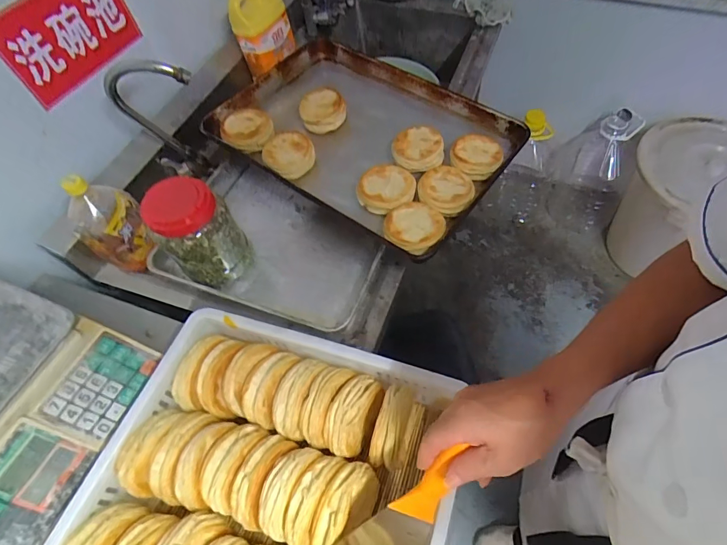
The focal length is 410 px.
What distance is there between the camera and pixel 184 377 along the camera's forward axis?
0.595m

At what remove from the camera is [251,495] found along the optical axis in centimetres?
49.9

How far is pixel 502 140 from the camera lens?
882 mm

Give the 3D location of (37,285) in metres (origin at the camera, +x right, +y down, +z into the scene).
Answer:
(-0.596, 0.025, 0.847)

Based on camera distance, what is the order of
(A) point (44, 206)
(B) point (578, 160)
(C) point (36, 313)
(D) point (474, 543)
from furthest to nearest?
(B) point (578, 160), (D) point (474, 543), (A) point (44, 206), (C) point (36, 313)

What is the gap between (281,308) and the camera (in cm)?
76.5

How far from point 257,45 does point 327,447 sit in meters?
0.912

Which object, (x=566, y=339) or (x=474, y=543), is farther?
(x=566, y=339)

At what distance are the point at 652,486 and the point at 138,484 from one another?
561 millimetres

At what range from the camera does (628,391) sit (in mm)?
336

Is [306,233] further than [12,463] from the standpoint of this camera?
Yes

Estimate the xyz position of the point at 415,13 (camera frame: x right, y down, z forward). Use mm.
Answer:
(164, -793, 1255)

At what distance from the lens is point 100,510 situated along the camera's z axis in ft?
1.750

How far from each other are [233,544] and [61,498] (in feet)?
0.874

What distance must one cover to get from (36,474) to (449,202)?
2.399ft

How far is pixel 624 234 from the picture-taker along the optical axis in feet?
5.333

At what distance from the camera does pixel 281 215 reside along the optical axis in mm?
914

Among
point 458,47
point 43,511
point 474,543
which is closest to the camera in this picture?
point 43,511

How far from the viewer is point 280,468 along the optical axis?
50.7 cm

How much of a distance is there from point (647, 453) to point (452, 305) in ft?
4.390

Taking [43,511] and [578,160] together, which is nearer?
[43,511]

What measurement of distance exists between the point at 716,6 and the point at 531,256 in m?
1.043

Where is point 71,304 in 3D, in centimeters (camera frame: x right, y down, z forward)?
(-51.8, 5.7, 81.3)
